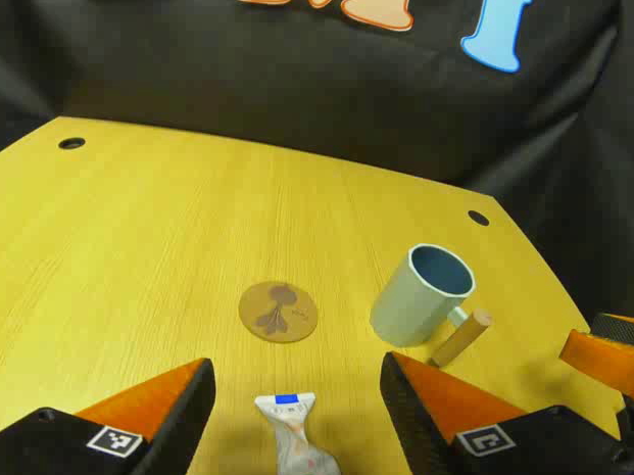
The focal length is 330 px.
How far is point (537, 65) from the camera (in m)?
0.501
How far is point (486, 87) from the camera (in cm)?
56.1
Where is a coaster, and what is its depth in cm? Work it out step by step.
Position in the image: (275, 309)
Edges: (239, 312), (317, 312)
Size in pixels = 317 − 239 = 78 px
Real size ≈ 7.8 cm
Depth = focal length × real size / size in pixels = 330 × 7.8 / 78 = 33.0 cm
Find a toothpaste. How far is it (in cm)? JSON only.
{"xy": [306, 465], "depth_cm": 17.9}
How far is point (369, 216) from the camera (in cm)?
50.8
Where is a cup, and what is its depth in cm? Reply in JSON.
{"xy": [416, 314], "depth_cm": 27.2}
